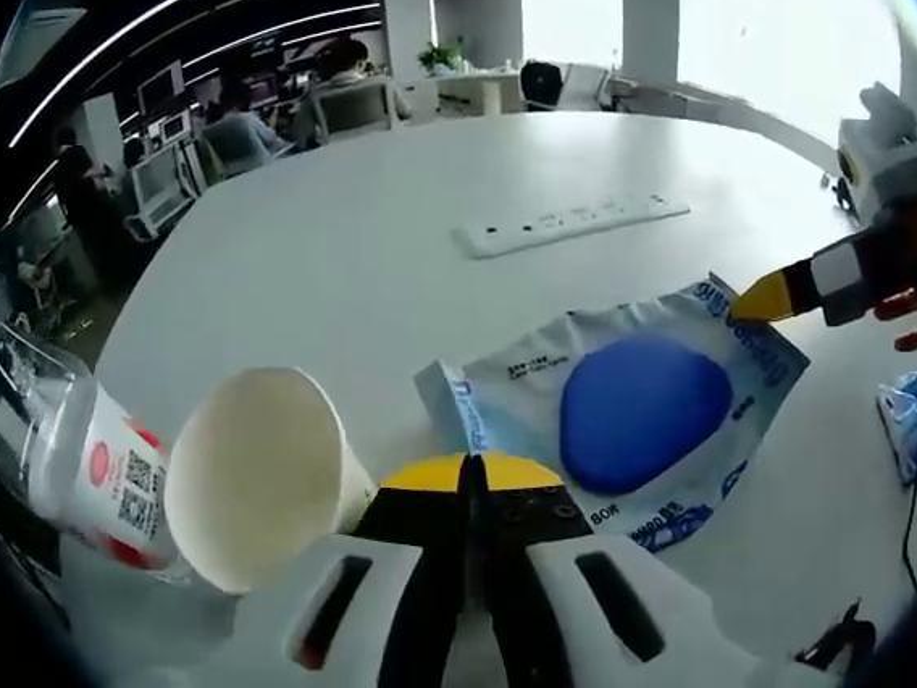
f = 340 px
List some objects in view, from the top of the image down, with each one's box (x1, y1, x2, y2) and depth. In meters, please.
green potted plant: [418, 44, 460, 76], 2.659 m
office chair: [520, 61, 563, 111], 1.880 m
office chair: [557, 65, 610, 111], 1.876 m
computer monitor: [250, 74, 278, 107], 2.123 m
office chair: [310, 78, 400, 144], 1.565 m
office chair: [202, 115, 273, 178], 1.497 m
white power strip: [455, 195, 691, 258], 0.303 m
blue plastic wrapper: [415, 276, 809, 552], 0.145 m
white paper cup: [165, 368, 375, 594], 0.080 m

